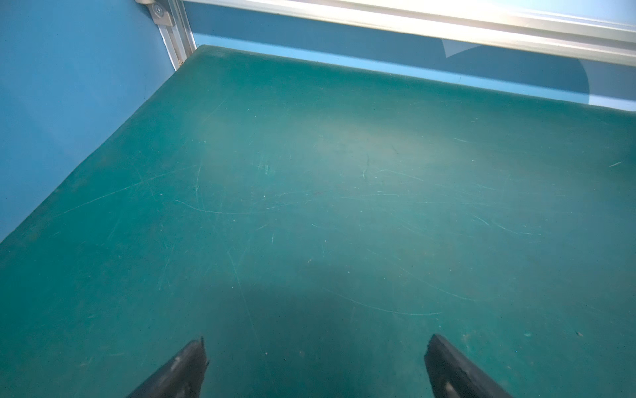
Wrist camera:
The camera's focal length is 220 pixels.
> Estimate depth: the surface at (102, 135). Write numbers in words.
twenty-five centimetres
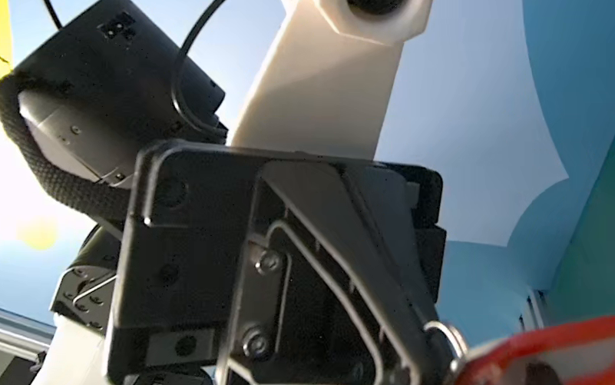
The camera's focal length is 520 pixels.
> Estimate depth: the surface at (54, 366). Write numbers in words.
thirty-nine centimetres
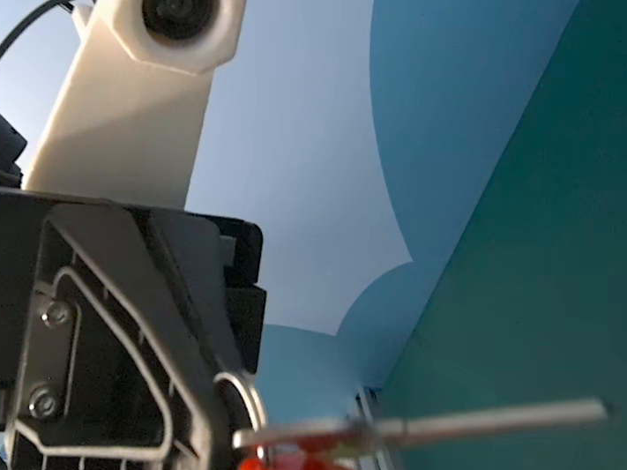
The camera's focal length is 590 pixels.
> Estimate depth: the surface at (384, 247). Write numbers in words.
seventy-three centimetres
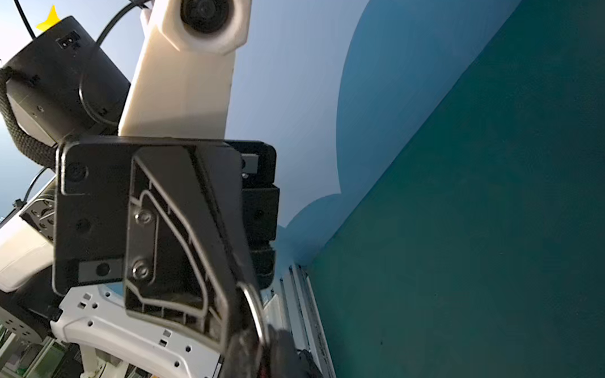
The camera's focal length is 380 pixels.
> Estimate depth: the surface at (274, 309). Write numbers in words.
seventy-six centimetres
